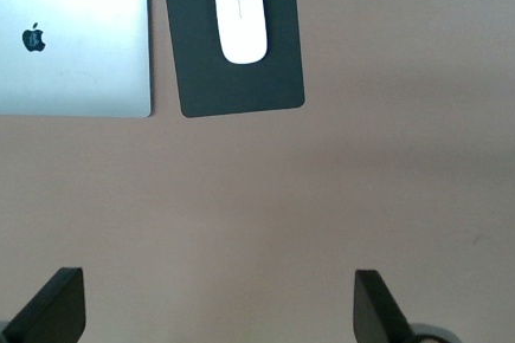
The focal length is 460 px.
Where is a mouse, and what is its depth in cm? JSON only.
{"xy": [239, 7], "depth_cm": 56.3}
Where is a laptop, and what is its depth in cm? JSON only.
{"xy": [32, 31], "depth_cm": 59.0}
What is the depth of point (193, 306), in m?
0.669
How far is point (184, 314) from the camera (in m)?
0.671
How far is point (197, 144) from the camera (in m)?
0.618
